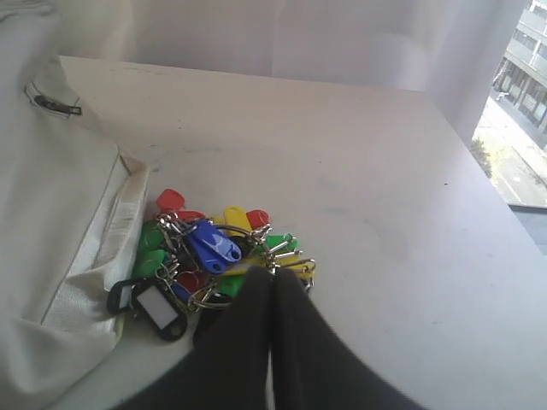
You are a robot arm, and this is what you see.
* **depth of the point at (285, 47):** 0.742 m
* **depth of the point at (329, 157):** 0.511 m
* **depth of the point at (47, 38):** 0.291 m
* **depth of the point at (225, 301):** 0.315 m
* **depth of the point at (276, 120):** 0.584 m
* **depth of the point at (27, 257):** 0.260 m
